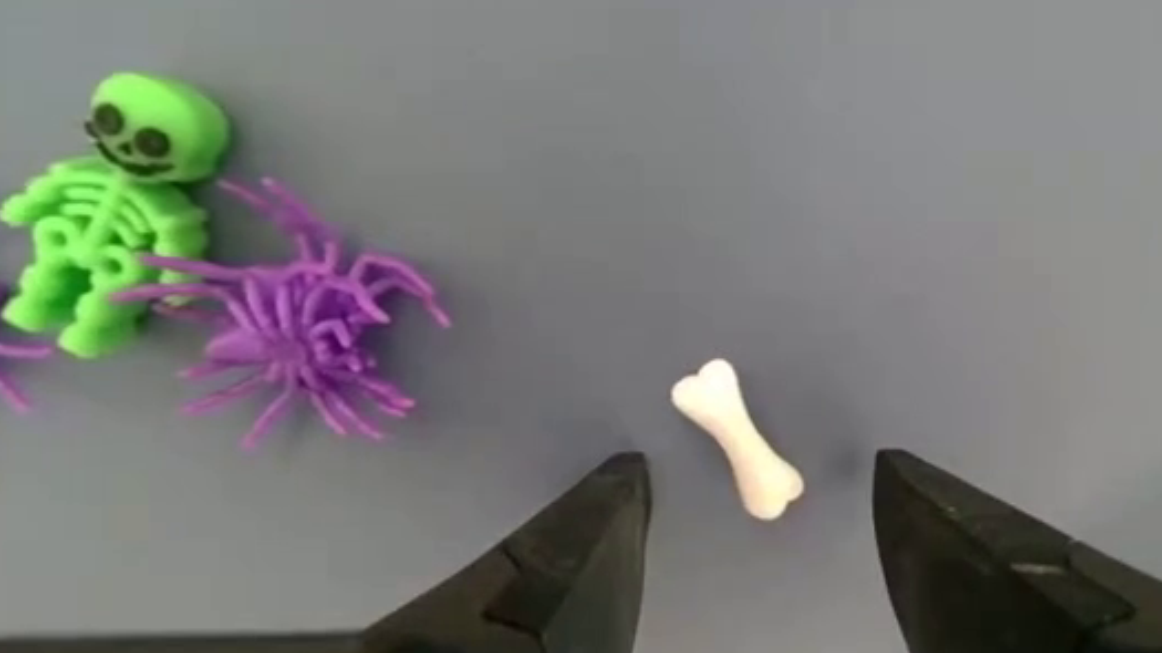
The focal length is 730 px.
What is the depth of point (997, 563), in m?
0.071
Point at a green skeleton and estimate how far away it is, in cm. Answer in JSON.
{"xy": [94, 206], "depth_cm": 8.1}
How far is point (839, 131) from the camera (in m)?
0.097
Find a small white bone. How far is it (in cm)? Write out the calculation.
Location: (738, 437)
Edges: (696, 374), (785, 509)
Apparent size = √((785 − 696)² + (509 − 374)²) = 162 px
Physical size ≈ 2.4 cm
Depth = focal length × physical size ÷ apparent size = 730 × 2.4 ÷ 162 = 10.8 cm
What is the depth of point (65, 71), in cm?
8.5
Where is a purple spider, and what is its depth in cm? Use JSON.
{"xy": [299, 326], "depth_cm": 9.0}
